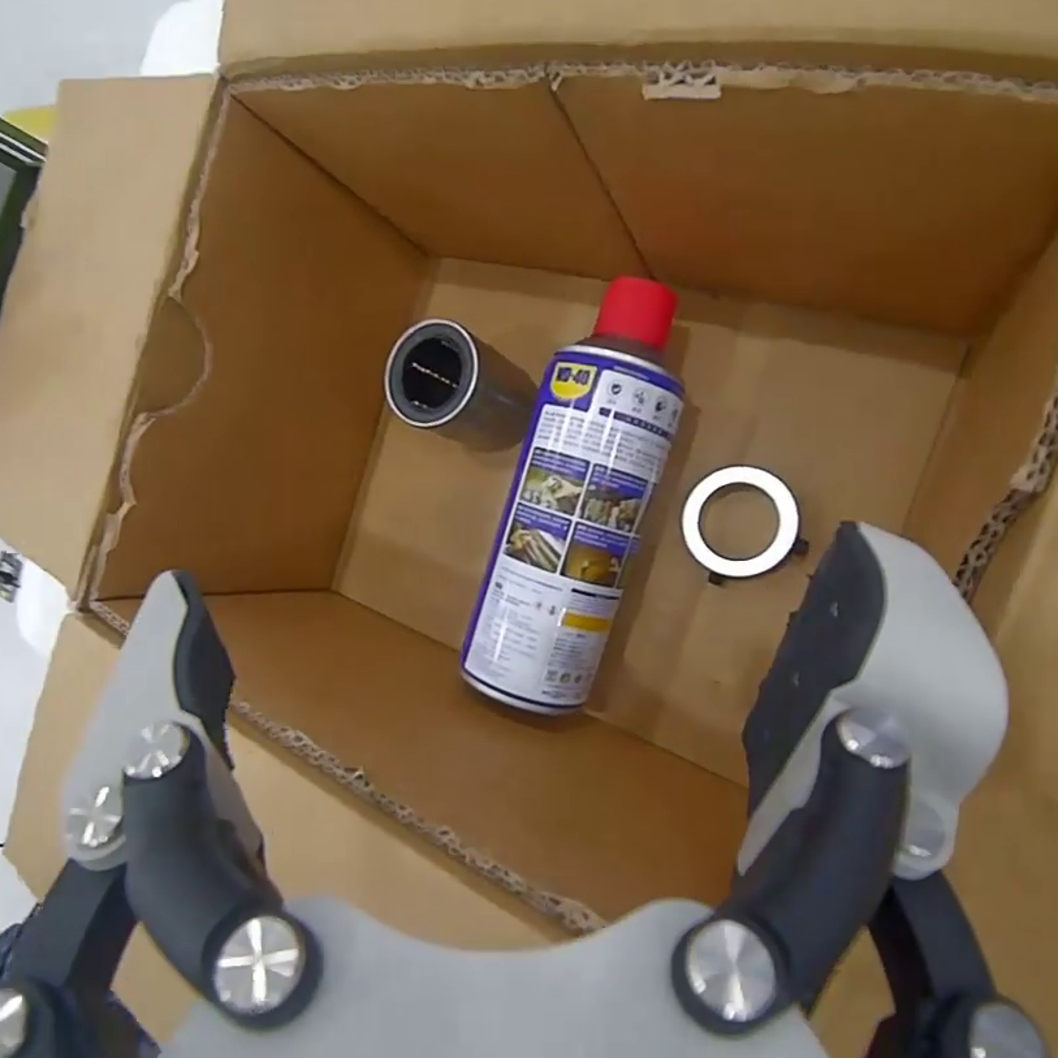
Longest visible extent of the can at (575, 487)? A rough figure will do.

approximately 200mm

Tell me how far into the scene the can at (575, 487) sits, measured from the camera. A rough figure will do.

approximately 267mm

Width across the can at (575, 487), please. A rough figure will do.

approximately 59mm

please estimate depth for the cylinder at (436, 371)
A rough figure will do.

approximately 302mm

